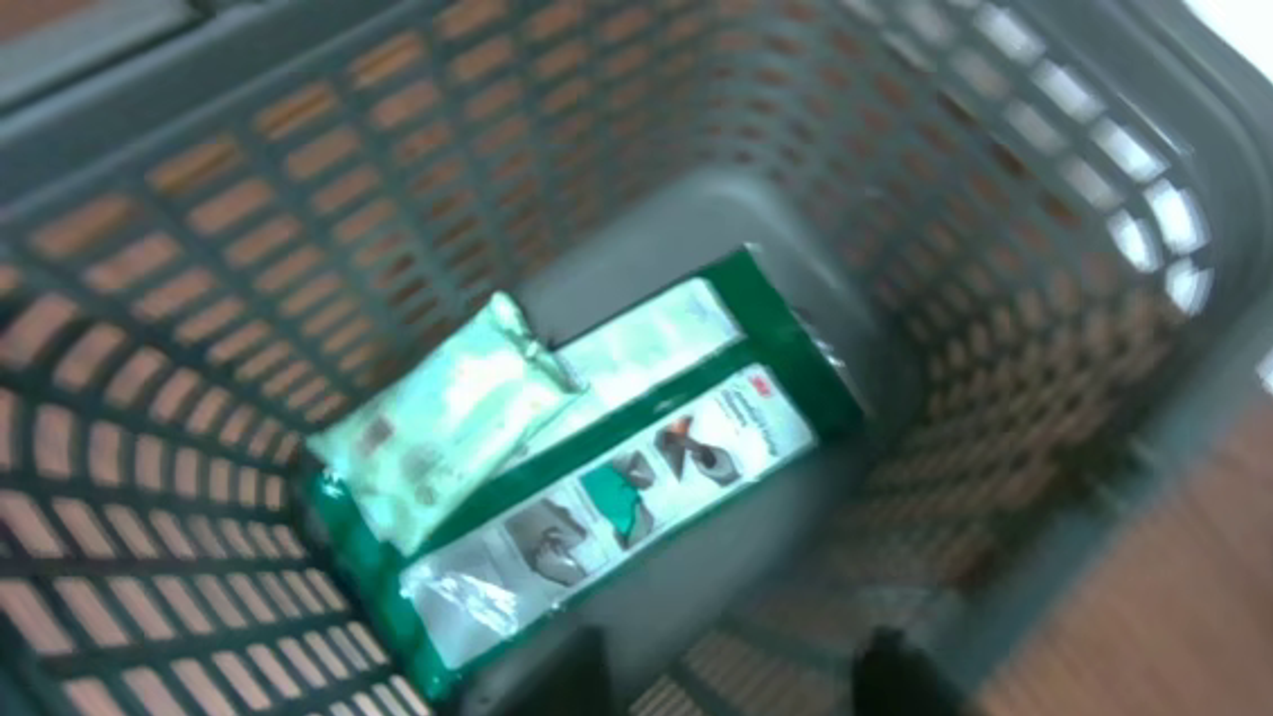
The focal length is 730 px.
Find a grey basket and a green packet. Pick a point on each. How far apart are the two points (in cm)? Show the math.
Grey basket: at (1015, 179), depth ≈ 35.3 cm
Green packet: at (557, 521), depth ≈ 41.0 cm
Offset across the image ≈ 29.2 cm
Depth offset = 41.0 - 35.3 = 5.7 cm
Straight-line distance = sqrt(offset across the image^2 + depth offset^2) = sqrt(29.2^2 + 5.7^2) = 29.8 cm
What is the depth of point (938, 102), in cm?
35.9
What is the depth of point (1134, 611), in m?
0.50
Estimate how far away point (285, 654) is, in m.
0.30
